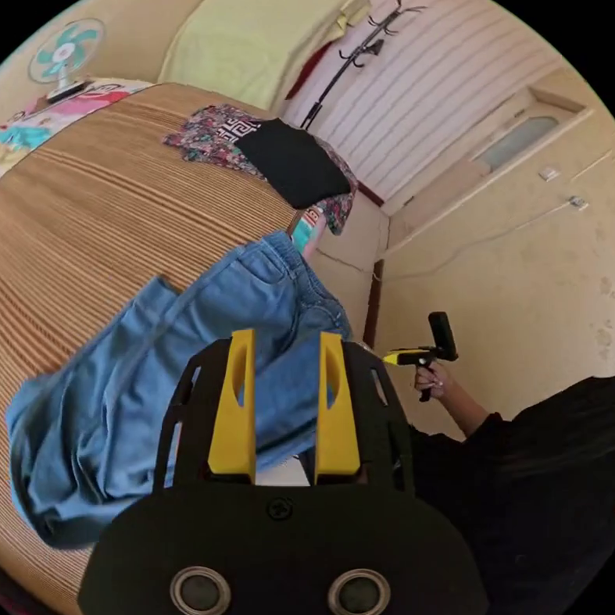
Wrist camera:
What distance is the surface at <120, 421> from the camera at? 0.182m
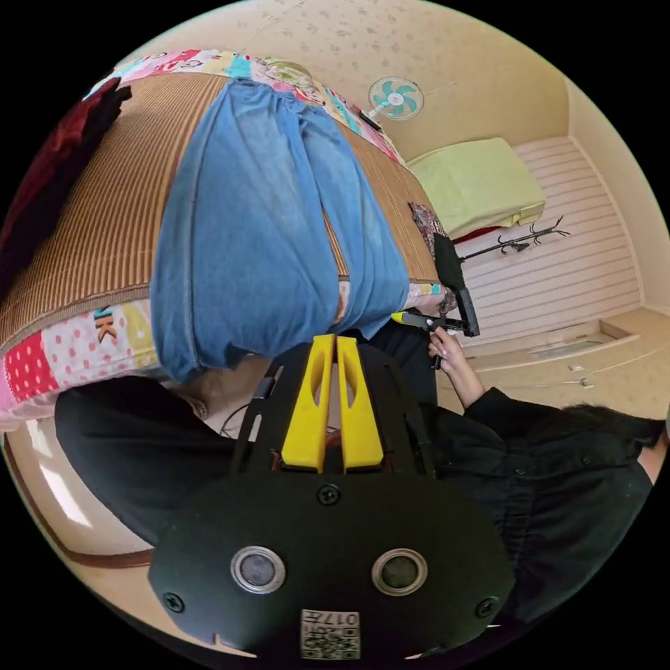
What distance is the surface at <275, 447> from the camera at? 0.064m
